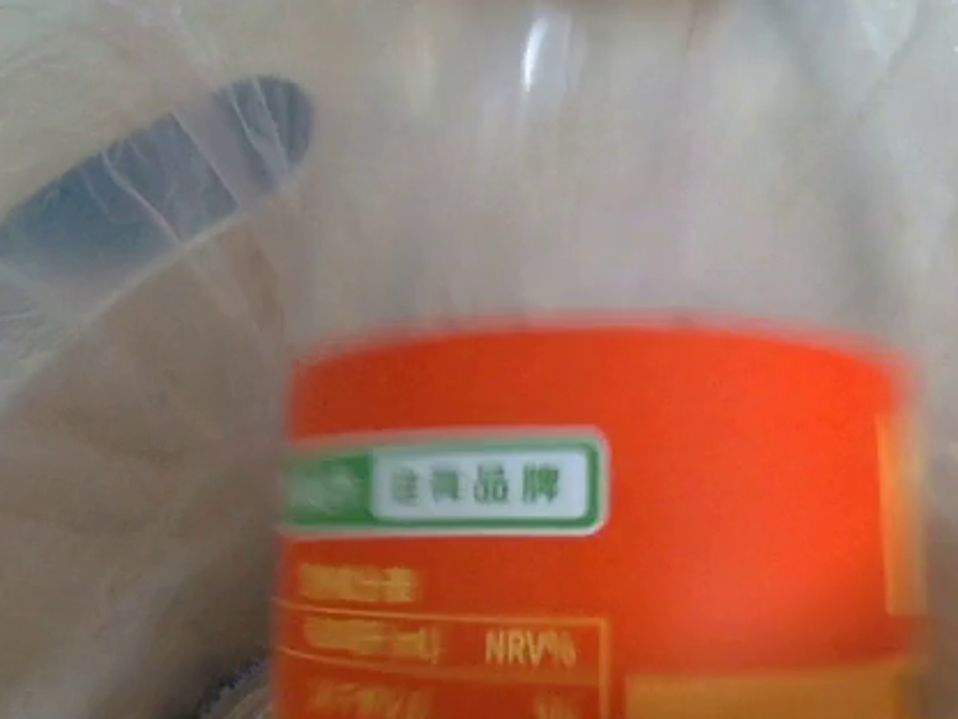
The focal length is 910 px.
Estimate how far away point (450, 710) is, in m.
0.067
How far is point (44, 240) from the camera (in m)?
0.124
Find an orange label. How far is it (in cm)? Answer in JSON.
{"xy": [597, 593], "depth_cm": 6.7}
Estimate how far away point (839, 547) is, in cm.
7.4
